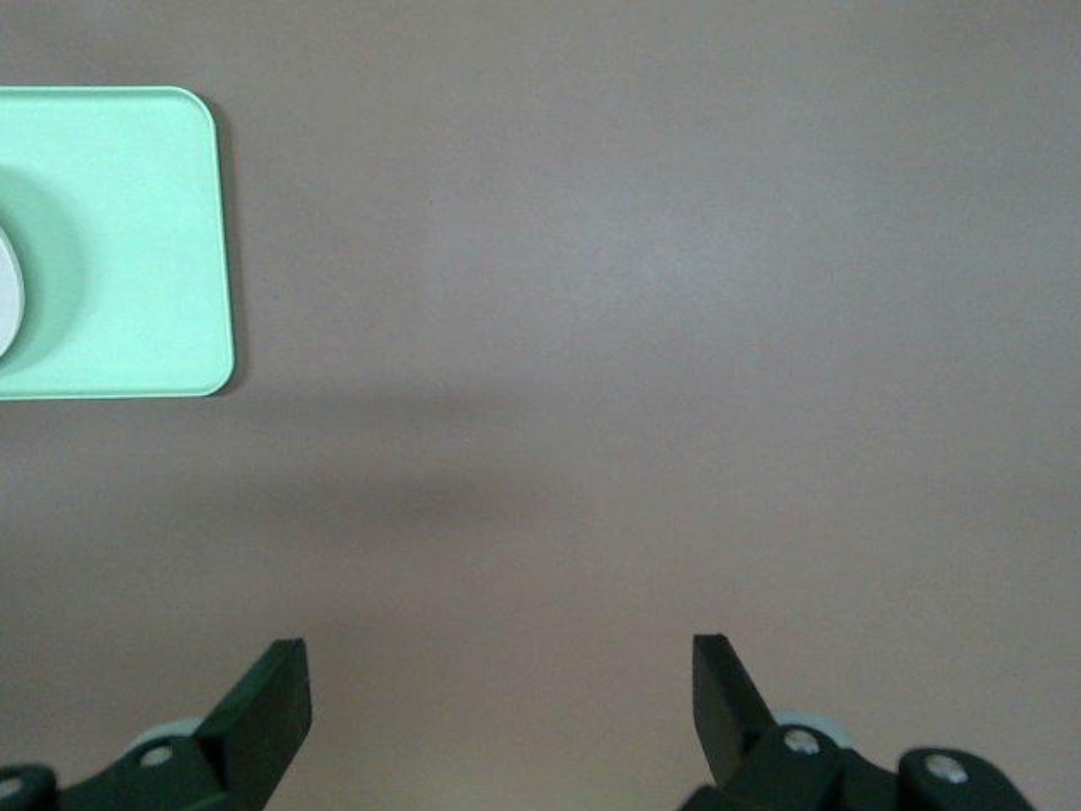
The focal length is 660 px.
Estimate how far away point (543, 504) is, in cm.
61.9
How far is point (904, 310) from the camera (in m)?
0.594
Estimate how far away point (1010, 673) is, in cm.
65.0
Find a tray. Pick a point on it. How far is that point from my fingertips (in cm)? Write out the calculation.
Where the fingertips would meet: pixel (501, 646), depth ≈ 16.4 cm
Tray: pixel (110, 181), depth ≈ 56.8 cm
Ahead = object depth - fingertip depth = 56.8 - 16.4 = 40.4 cm
Right of the fingertips ≈ -37.0 cm
Down from the fingertips ≈ -25.9 cm
Straight-line distance = √(ahead² + right² + down²) = √(40.4² + (-37.0)² + (-25.9)²) = 60.6 cm
